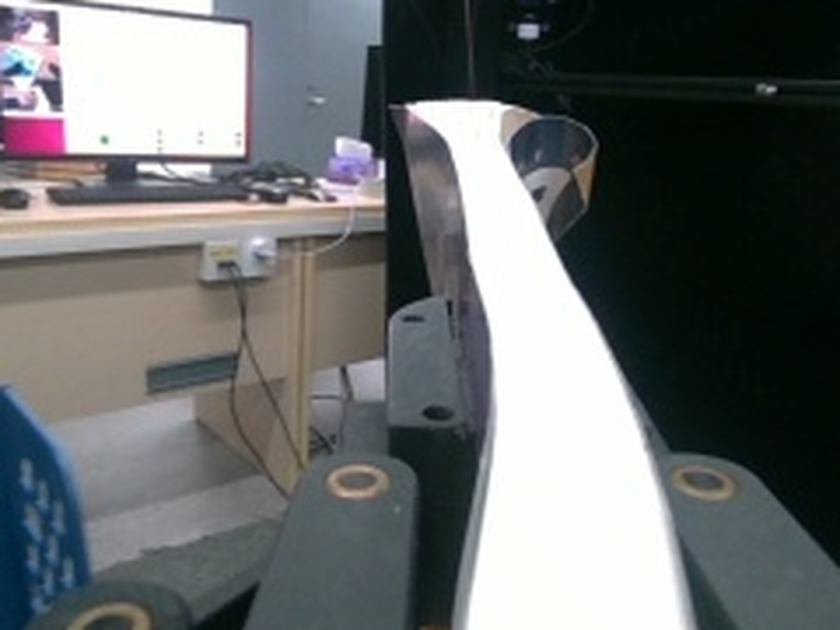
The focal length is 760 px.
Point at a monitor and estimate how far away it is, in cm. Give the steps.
Pixel: (113, 82)
Edge pixels: (105, 169), (122, 9)
Apparent span = √((122 − 105)² + (169 − 9)²) = 161 px
Real span ≈ 37.2 cm
Depth = focal length × real span / apparent span = 760 × 37.2 / 161 = 175.6 cm
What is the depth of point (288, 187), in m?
1.98
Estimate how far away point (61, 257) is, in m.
1.45
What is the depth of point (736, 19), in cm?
126.6
